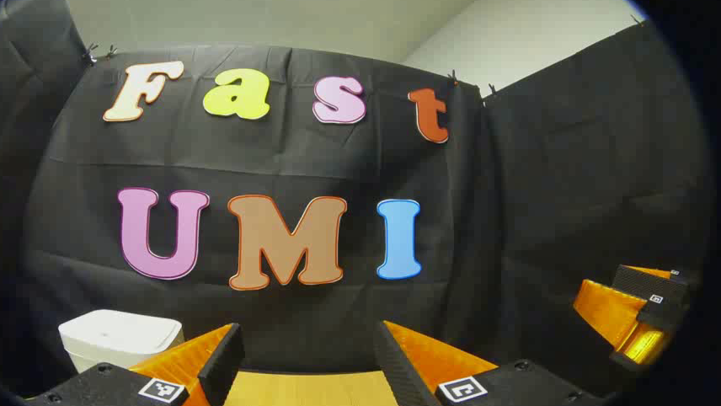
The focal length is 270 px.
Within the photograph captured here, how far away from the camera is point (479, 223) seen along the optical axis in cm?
83.3

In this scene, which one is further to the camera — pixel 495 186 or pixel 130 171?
pixel 495 186

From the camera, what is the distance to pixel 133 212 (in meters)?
0.544

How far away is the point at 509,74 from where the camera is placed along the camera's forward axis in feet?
3.203

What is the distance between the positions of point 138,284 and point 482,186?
113.9cm

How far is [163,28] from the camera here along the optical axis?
124.3 centimetres

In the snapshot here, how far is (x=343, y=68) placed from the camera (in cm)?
85.2

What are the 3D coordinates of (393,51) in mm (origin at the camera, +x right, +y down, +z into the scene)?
(346, -1442, 1921)

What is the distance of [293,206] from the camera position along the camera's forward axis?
70.4 centimetres

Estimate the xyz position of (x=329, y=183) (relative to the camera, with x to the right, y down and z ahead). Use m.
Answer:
(-0.086, -0.063, 0.747)

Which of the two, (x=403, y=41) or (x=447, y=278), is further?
(x=403, y=41)

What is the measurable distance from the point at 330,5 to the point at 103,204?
6.482 feet

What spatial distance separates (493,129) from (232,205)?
94.5 centimetres

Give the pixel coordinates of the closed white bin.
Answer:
[120, 337]

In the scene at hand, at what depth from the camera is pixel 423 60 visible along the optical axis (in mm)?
1741

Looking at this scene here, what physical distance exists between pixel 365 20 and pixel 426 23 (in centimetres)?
47.5

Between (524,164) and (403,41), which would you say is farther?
(403,41)

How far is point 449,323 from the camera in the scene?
76.8cm
